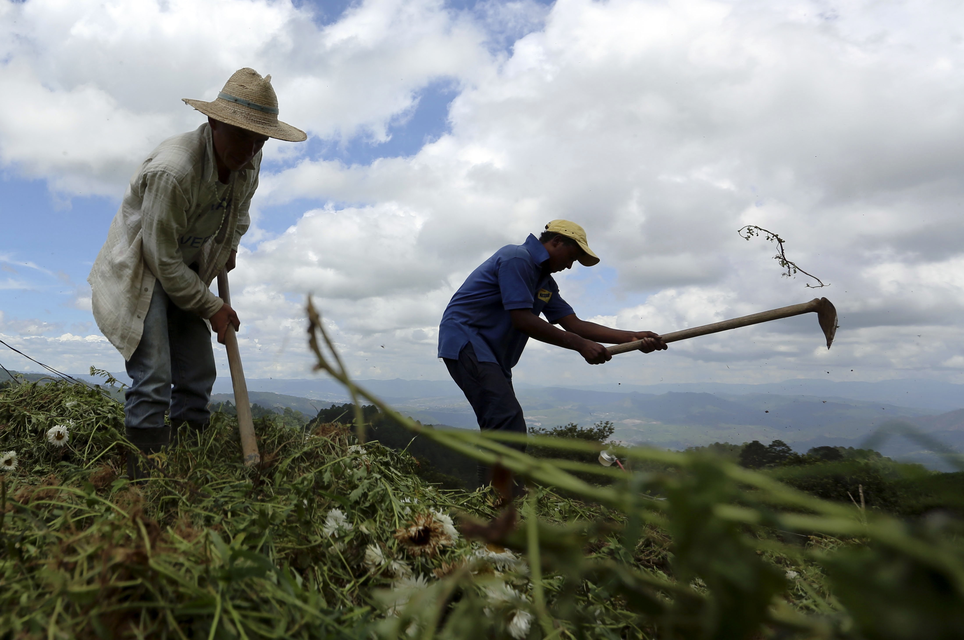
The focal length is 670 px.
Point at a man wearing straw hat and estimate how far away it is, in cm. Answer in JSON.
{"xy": [180, 259], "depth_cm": 217.0}
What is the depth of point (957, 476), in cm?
73.8
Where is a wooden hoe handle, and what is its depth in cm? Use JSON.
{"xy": [751, 319], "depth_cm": 274.9}
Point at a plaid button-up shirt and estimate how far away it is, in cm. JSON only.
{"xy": [160, 233], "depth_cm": 209.1}
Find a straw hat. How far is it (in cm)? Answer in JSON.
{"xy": [250, 106], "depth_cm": 219.8}
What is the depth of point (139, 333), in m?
2.12
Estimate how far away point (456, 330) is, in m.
2.86
